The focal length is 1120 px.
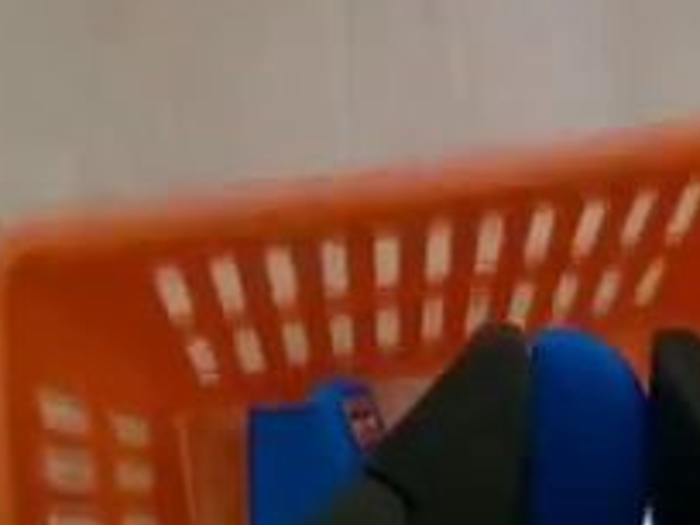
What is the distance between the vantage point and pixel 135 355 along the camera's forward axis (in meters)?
0.160

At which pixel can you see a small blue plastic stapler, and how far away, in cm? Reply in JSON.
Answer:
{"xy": [567, 502], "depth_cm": 10.6}

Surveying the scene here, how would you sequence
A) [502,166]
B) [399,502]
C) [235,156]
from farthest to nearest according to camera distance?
[235,156] > [502,166] > [399,502]

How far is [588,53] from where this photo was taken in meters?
0.202

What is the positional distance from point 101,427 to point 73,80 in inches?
2.88

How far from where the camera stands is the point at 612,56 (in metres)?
0.201

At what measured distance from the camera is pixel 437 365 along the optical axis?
0.181 meters

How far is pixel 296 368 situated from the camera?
0.570 ft

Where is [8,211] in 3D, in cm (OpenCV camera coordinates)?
(-5.6, -0.9, 19.5)

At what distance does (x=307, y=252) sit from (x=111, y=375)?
3.4 centimetres

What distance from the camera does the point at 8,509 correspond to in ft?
0.421

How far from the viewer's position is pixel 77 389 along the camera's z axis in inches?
5.80

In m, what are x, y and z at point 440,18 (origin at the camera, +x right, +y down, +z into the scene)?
(0.017, -0.045, 0.203)

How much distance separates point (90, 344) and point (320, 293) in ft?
0.099

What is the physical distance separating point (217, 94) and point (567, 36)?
0.212ft

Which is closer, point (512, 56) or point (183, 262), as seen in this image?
point (183, 262)

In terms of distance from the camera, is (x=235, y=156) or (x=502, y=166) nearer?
(x=502, y=166)

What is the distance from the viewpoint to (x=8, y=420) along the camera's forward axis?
13.0cm
